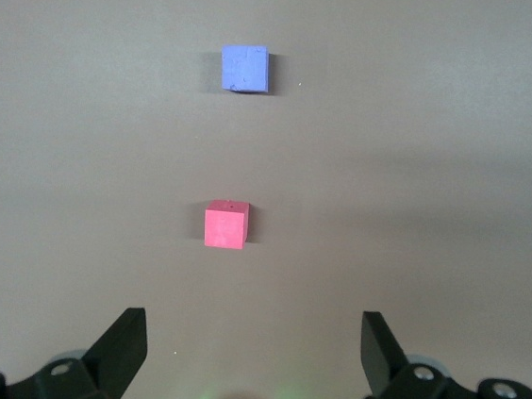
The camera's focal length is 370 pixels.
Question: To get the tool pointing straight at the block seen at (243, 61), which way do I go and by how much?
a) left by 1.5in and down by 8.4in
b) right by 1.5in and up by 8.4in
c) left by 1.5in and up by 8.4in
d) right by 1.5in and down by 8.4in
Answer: c)

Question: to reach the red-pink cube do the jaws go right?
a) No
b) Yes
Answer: a)

